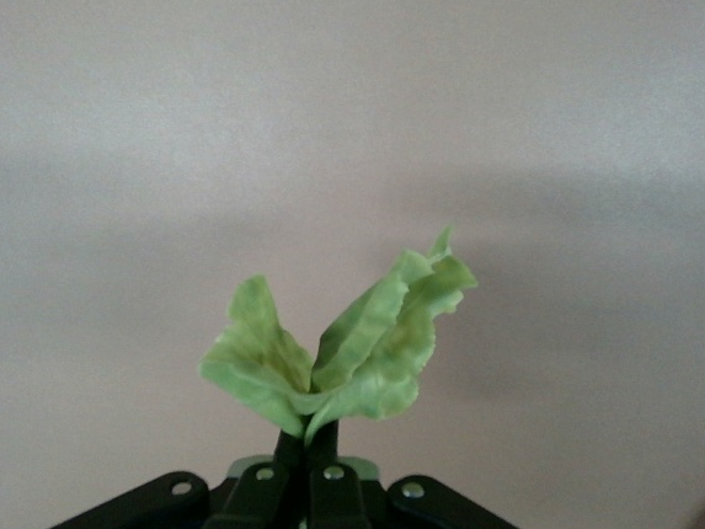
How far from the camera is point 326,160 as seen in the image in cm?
32.6

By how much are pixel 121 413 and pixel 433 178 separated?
30.3 centimetres

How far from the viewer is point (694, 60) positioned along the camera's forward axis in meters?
0.30

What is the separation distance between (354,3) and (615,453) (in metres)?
0.37

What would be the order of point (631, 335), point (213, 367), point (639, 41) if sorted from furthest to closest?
1. point (631, 335)
2. point (639, 41)
3. point (213, 367)

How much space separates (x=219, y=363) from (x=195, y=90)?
0.24 meters

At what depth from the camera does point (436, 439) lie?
1.204 feet

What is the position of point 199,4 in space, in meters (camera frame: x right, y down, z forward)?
(-0.099, -0.169, 0.308)

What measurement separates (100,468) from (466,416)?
0.30 m

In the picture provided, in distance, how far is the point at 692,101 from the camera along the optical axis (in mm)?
309

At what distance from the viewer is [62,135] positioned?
1.082 ft

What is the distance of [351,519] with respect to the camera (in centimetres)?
9.3

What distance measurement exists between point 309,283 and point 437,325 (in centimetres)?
9.8

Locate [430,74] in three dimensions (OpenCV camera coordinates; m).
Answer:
(0.050, -0.124, 0.312)

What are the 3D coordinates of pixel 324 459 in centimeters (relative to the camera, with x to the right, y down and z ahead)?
(-0.8, 5.2, 12.6)

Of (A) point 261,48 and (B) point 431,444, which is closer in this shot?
(A) point 261,48

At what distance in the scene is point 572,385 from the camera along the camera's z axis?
353 mm

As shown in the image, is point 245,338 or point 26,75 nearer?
point 245,338

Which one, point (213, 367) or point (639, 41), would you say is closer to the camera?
point (213, 367)

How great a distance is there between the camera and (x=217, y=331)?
0.36 meters

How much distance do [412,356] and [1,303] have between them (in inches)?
14.20

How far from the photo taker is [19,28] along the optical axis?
31.5cm

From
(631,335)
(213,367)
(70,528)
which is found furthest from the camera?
(631,335)
